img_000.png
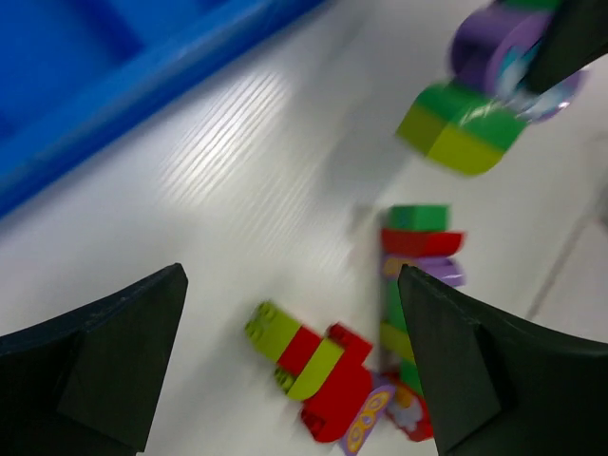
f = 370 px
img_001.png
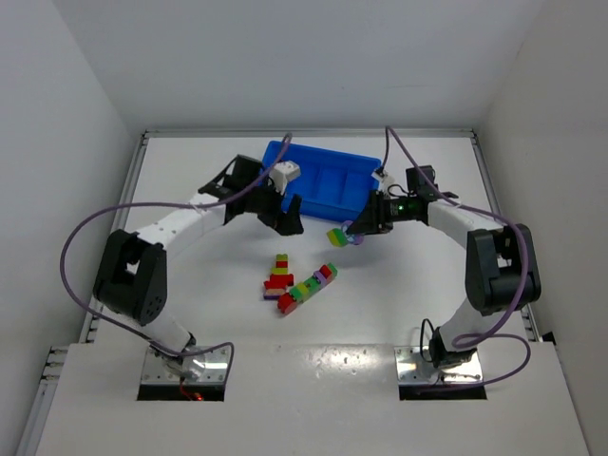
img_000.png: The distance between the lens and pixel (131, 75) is 0.164 m.
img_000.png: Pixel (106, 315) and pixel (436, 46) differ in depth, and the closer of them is pixel (106, 315).
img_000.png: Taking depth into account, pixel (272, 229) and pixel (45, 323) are 0.189 m apart.
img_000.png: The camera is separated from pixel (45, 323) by 0.090 m.
